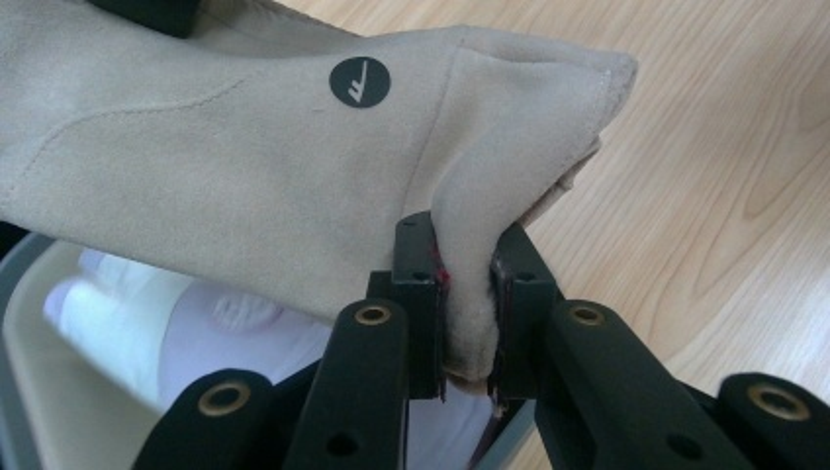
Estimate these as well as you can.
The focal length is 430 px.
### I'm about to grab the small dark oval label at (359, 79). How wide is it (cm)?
Somewhere near 1.6 centimeters.

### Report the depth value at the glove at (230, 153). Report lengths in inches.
Around 4.1 inches.

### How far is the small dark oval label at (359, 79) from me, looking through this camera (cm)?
Roughly 11.1 centimeters from the viewpoint.

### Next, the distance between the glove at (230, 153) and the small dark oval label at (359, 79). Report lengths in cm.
I'd say 3.8 centimeters.

